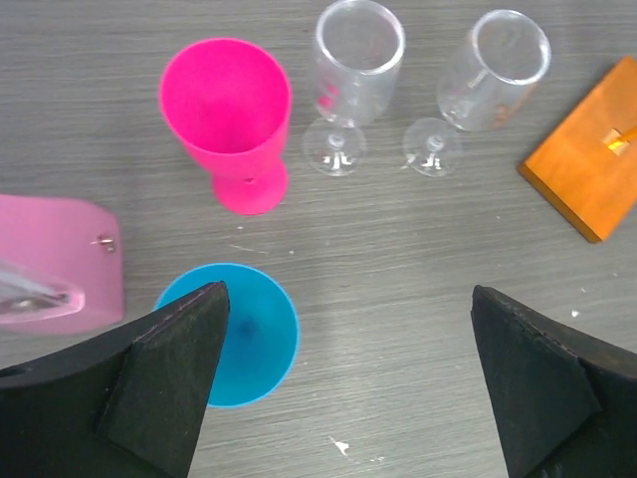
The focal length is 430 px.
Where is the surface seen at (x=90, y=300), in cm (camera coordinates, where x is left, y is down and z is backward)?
(18.0, 4.9, -35.5)

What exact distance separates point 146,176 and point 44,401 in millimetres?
404

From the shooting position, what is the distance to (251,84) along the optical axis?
322 millimetres

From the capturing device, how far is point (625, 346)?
43.1cm

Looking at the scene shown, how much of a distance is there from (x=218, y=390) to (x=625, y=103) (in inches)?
20.93

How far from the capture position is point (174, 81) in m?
0.290

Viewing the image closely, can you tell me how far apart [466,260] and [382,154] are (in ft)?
0.470

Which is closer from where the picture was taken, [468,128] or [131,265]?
[468,128]

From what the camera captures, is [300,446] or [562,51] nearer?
[300,446]

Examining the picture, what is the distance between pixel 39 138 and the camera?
0.441 metres

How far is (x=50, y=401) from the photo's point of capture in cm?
6.7

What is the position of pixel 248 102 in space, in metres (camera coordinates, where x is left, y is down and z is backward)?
(0.054, -0.107, -0.342)

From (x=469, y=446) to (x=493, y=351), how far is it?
339mm

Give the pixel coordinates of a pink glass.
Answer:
(227, 110)

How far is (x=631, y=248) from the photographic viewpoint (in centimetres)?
45.5

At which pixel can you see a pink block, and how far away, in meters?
(24,259), 0.291 meters

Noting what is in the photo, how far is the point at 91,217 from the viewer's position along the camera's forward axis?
380mm

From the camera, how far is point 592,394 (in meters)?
0.070

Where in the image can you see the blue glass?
(232, 334)

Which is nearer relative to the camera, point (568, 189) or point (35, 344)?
point (35, 344)
